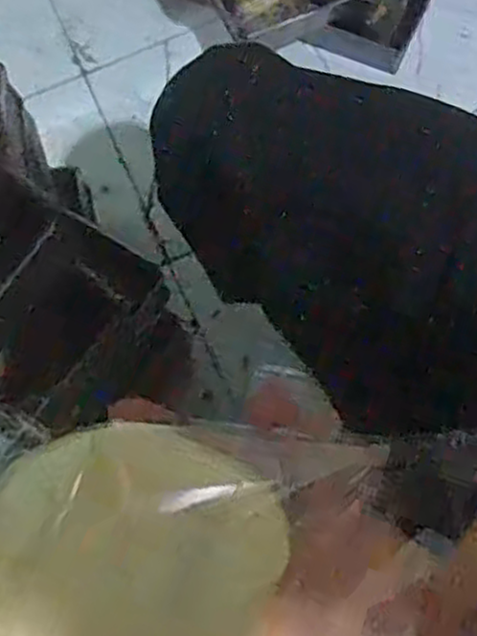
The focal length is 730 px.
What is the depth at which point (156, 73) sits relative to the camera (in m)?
0.962

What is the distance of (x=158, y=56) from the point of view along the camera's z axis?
0.966 m

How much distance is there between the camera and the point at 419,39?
35.21 inches

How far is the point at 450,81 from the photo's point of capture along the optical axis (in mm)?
898

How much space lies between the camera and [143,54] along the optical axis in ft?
3.161

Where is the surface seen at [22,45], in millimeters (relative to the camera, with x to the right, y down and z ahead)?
(-290, -370, 973)

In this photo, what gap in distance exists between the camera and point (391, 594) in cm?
25.8

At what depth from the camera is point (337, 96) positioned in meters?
0.483

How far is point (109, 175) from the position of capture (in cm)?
93.0

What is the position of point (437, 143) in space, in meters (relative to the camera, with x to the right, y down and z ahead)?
(0.136, -0.120, 0.476)

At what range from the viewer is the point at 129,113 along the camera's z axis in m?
0.952
